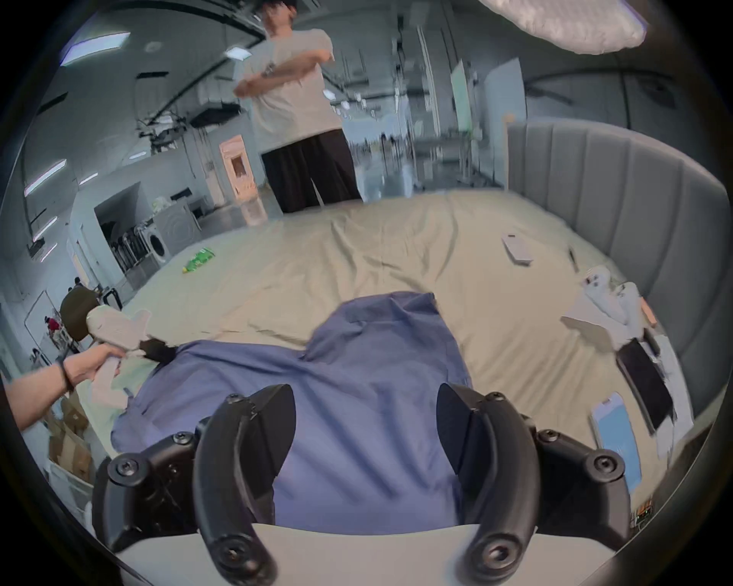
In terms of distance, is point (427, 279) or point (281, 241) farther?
point (281, 241)

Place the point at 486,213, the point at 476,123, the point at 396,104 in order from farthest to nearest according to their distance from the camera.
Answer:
the point at 396,104
the point at 476,123
the point at 486,213

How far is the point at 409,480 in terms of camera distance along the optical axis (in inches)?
5.99

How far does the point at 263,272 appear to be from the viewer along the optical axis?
1.816 ft

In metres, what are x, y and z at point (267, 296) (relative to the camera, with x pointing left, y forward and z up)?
(0.224, 0.458, -0.007)

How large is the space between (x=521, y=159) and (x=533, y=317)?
76.3 cm

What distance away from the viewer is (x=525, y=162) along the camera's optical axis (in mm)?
598

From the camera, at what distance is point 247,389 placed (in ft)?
0.879

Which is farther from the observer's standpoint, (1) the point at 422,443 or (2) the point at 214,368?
(2) the point at 214,368

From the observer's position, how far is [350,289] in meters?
0.424

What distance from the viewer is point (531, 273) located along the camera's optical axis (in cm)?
35.9

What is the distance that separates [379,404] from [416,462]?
0.266 feet

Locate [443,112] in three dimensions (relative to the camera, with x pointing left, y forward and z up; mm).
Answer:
(-1836, 3800, 4348)

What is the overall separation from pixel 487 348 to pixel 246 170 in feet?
26.593

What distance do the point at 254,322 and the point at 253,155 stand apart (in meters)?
7.689

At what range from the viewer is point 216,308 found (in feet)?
1.510

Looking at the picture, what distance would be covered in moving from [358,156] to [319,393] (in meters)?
6.481

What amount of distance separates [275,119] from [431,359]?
0.964m

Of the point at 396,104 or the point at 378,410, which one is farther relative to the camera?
the point at 396,104

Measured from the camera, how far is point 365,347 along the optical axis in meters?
0.296

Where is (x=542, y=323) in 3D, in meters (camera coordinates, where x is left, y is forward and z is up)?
(-0.280, 0.268, -0.048)

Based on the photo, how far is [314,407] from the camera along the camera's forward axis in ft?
0.766

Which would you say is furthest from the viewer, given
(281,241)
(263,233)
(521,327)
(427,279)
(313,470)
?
(263,233)
